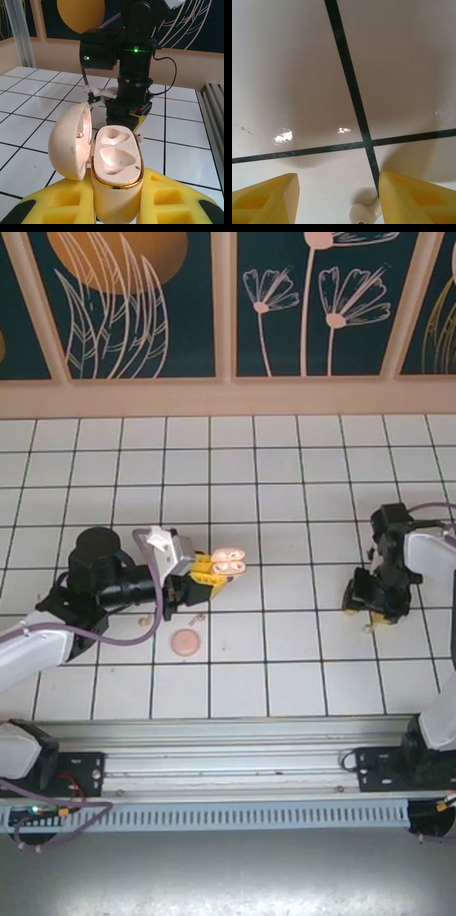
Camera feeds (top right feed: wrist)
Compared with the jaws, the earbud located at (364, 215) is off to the right.
